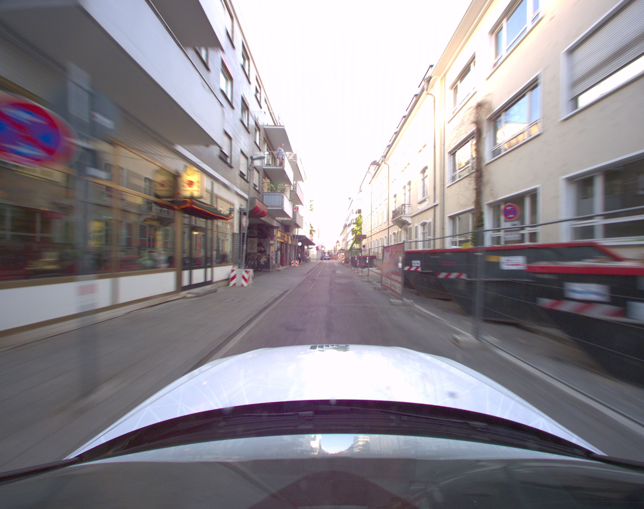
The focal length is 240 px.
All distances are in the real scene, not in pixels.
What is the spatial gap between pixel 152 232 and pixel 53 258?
2.76 meters

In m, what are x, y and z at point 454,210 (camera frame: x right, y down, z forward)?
(7.44, -2.46, 14.06)

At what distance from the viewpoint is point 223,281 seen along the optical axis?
10474 mm

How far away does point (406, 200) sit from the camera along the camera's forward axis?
871 inches

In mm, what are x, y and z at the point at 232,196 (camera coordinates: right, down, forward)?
(-4465, -2623, 11440)

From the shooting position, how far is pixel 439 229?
15574mm

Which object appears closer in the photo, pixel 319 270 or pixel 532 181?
pixel 532 181

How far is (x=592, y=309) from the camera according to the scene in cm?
320

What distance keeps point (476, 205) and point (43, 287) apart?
14.2m

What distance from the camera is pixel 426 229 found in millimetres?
18051

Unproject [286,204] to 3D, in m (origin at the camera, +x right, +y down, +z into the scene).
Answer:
(-2.85, -3.45, 17.29)

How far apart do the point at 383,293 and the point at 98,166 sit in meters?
8.62

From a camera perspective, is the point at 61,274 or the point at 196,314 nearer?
the point at 61,274

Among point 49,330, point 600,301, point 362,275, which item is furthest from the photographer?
point 362,275

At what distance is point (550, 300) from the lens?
11.5 ft

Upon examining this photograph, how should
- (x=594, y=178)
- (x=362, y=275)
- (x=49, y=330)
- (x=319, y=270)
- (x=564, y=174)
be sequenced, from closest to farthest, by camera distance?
(x=49, y=330)
(x=564, y=174)
(x=594, y=178)
(x=362, y=275)
(x=319, y=270)

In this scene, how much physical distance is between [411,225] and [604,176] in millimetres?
12926

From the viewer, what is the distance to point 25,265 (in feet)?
14.4

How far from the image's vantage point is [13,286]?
137 inches

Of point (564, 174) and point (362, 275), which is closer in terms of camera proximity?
point (564, 174)

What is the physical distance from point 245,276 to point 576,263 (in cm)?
1050

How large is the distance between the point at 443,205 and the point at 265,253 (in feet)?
45.9

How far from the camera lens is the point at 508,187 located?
9.78 meters
